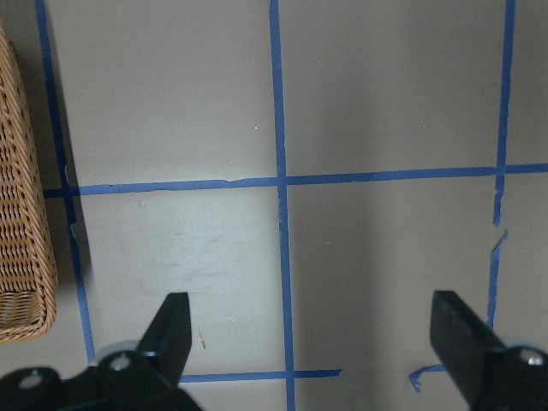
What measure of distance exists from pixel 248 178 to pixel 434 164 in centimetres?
20.1

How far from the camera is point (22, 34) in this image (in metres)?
0.406

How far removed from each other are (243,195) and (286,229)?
0.060 meters

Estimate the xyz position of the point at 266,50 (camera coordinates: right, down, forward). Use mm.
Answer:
(-15, -157, 410)

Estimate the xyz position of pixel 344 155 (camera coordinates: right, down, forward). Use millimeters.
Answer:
(68, -52, 431)

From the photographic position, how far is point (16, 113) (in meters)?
0.360

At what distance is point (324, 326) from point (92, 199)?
0.984 feet

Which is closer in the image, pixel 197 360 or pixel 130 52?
pixel 130 52

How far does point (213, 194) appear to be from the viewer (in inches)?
17.28

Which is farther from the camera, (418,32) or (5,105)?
(418,32)

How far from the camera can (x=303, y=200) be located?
0.440 m

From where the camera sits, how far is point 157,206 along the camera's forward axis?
442 mm

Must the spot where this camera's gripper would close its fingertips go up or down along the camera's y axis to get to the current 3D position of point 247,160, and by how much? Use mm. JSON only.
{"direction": "up", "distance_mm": 86}

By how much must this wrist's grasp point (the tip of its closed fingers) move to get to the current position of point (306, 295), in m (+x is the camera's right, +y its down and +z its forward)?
(0.018, 0.067, 0.303)

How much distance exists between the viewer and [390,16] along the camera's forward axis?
40.4 cm

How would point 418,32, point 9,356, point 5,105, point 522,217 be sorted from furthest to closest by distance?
point 9,356 → point 522,217 → point 418,32 → point 5,105

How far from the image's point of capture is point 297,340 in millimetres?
473

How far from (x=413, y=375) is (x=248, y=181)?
1.001 ft

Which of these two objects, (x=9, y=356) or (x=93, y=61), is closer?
(x=93, y=61)

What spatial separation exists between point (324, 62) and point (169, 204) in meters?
0.223

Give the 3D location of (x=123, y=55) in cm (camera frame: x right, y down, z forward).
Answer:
(-16.1, -15.3, 41.0)

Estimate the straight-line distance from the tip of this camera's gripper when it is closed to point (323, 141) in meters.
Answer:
0.290

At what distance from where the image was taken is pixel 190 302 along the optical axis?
0.464 meters

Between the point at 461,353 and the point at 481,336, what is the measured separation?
0.040ft

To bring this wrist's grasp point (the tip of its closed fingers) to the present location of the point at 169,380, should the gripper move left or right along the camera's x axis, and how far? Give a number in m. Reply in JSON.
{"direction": "left", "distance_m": 0.042}

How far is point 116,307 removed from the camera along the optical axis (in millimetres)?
465

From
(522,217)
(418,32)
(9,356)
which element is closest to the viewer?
(418,32)
